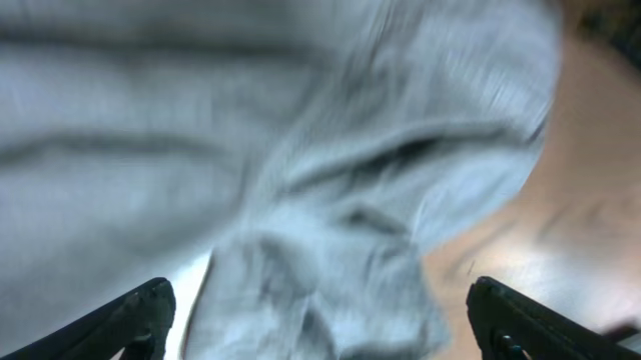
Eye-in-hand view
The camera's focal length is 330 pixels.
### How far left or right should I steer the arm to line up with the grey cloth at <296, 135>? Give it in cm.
2.2 centimetres to the left

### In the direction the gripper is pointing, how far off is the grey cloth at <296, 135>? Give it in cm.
19.0 centimetres

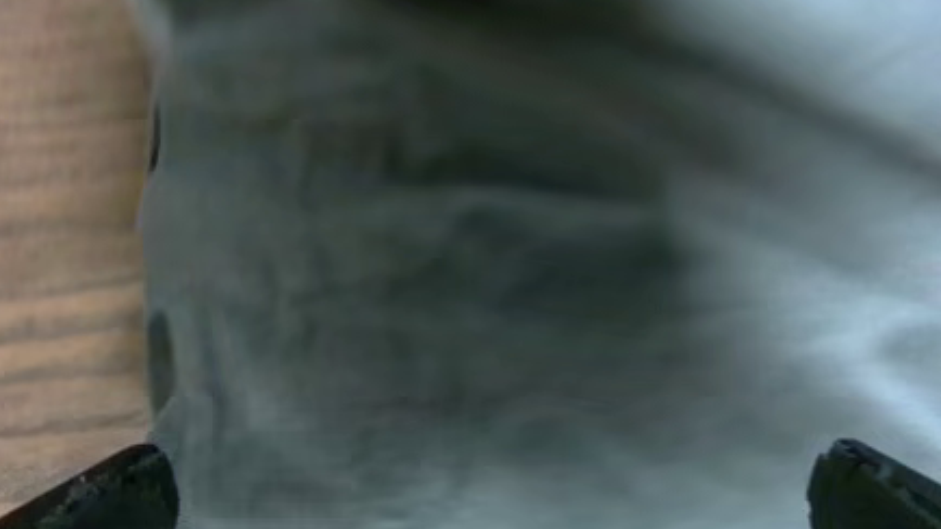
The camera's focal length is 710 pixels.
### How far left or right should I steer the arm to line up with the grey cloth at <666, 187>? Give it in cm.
3.9 centimetres to the right

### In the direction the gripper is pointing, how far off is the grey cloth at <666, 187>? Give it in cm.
7.5 centimetres

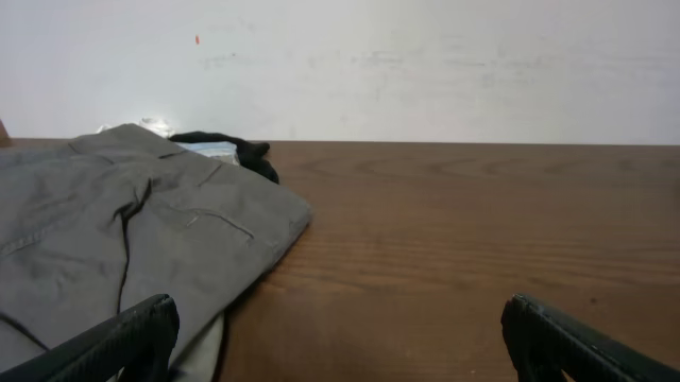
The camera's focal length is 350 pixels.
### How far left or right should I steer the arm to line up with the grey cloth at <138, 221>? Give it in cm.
20.4 centimetres to the left

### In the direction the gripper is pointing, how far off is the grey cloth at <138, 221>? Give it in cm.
22.2 centimetres

